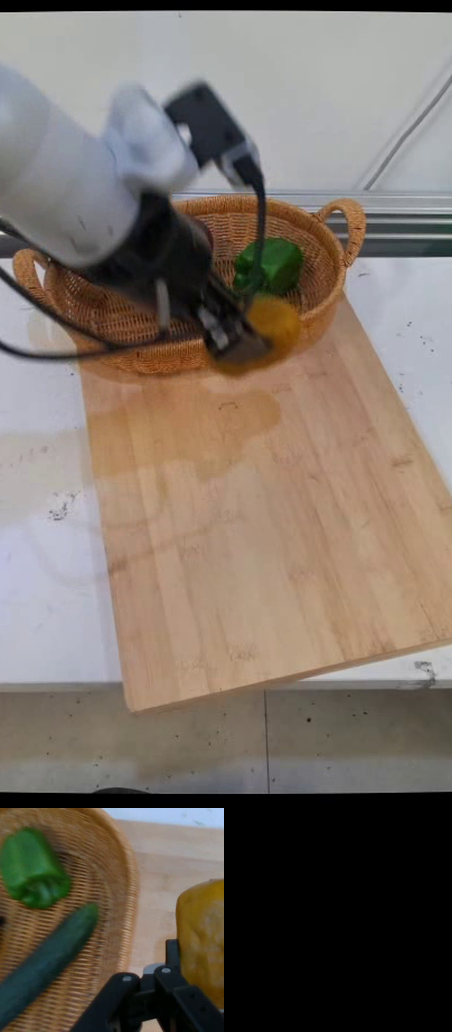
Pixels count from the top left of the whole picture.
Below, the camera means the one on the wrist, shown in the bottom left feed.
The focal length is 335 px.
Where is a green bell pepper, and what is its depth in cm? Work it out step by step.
Position in the image: (30, 870)
Edge pixels: (10, 836), (51, 905)
Size in pixels = sqrt((51 - 10)^2 + (905 - 836)^2) = 80 px
True size: about 9.0 cm
Distance from the camera = focal length * true size / size in pixels = 335 * 9.0 / 80 = 37.7 cm
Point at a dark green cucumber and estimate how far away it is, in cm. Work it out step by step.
Position in the image: (36, 965)
Edge pixels: (28, 957), (51, 982)
Size in pixels = sqrt((51 - 28)^2 + (982 - 957)^2) = 34 px
True size: about 3.5 cm
Distance from the camera = focal length * true size / size in pixels = 335 * 3.5 / 34 = 34.5 cm
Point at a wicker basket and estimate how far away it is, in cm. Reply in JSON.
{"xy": [114, 865], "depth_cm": 40.4}
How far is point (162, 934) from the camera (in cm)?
38.6
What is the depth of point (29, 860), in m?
0.365
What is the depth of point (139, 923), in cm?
39.5
